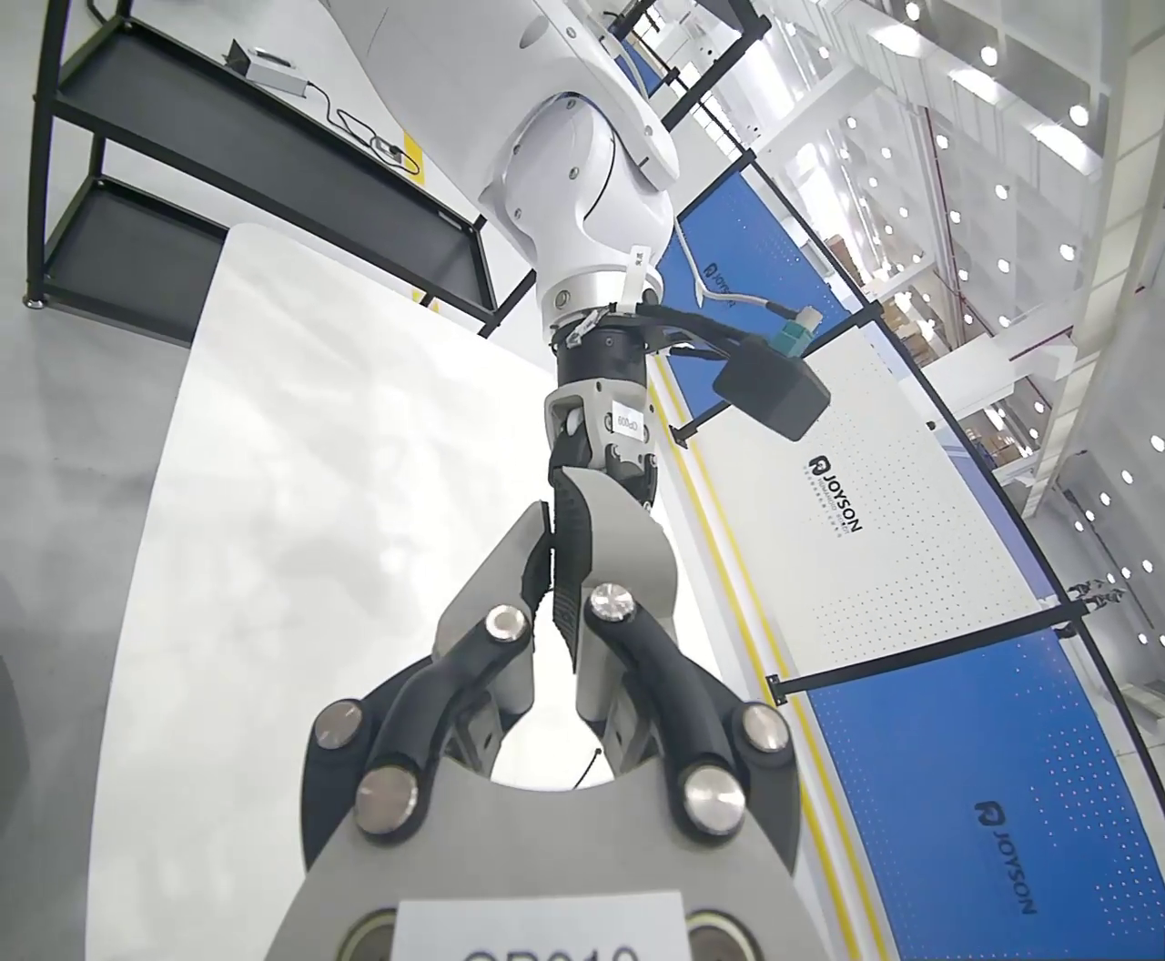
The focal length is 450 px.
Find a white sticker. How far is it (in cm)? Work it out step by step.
Location: (608, 925)
Edge pixels: (396, 926), (685, 926)
Span in pixels = 685 - 396 = 289 px
Physical span ≈ 3.2 cm
Depth = focal length * physical span / span in pixels = 450 * 3.2 / 289 = 5.0 cm
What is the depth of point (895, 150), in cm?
434.4
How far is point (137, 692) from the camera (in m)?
0.200
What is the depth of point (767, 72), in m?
4.217
